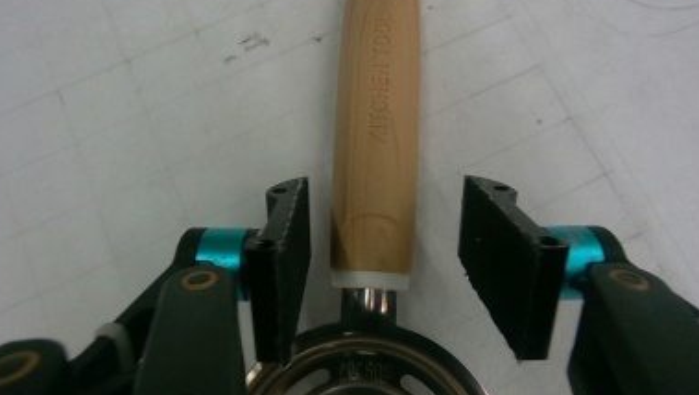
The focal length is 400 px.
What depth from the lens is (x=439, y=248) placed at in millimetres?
116

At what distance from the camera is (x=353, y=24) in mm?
111

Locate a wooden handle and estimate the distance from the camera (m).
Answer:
(379,111), 0.104 m

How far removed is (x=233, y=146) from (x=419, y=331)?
0.08 meters

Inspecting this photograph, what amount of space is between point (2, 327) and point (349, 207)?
0.347 ft

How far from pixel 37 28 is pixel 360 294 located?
0.446 ft

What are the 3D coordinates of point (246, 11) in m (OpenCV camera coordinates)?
(-0.034, -0.061, 0.130)

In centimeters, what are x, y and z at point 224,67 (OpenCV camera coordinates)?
(-4.0, -4.1, 12.6)

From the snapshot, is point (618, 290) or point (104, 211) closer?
point (618, 290)

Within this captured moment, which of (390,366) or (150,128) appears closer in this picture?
(390,366)

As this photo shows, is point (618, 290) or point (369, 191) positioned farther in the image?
point (369, 191)

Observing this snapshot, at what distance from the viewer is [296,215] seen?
81mm

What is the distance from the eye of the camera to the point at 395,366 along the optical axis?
0.330ft

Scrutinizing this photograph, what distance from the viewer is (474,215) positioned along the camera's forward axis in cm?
8.9

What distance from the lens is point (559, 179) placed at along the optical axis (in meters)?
0.12

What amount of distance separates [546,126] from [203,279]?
107 millimetres

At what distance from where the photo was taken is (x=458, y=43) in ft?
0.42

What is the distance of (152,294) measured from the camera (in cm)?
7.0
